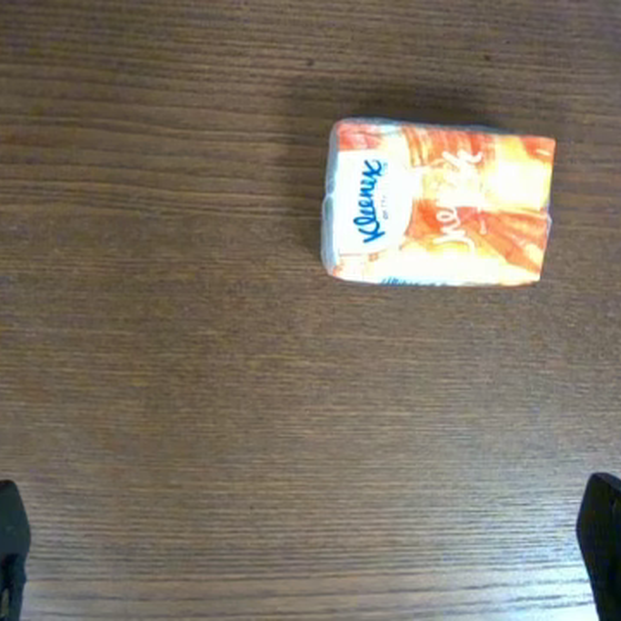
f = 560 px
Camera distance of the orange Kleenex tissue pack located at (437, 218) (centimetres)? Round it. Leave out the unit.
19

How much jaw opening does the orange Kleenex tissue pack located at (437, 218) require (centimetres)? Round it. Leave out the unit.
5

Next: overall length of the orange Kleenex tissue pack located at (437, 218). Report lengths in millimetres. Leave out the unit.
77

